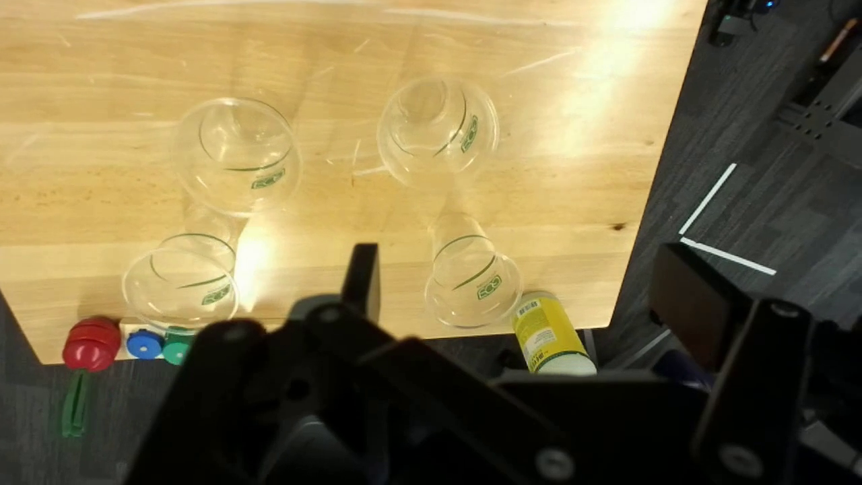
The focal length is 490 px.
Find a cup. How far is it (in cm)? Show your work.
Pixel: (474, 288)
Endpoints: (432, 268), (520, 276)
Span in the image = sqrt((520 - 432)^2 + (276 - 268)^2) = 88 px
True span: about 10.7 cm
Distance from the camera = focal length * true span / span in the image = 490 * 10.7 / 88 = 59.6 cm
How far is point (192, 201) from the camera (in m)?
0.501
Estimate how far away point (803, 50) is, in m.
1.380
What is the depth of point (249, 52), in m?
0.432
